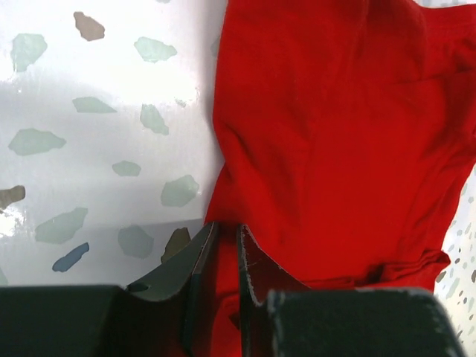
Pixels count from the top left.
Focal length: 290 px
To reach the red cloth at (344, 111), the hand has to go right.
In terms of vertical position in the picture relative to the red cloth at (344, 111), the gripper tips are further down.
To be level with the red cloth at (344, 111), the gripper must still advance 2.7 inches.
